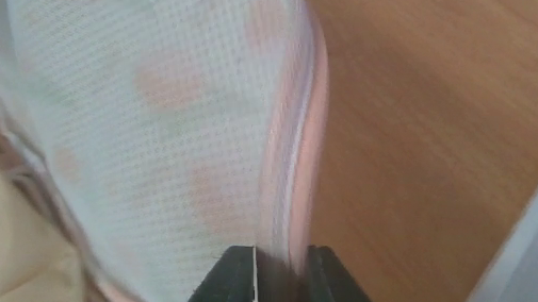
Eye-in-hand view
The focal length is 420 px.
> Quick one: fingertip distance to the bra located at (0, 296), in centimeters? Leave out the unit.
17.4
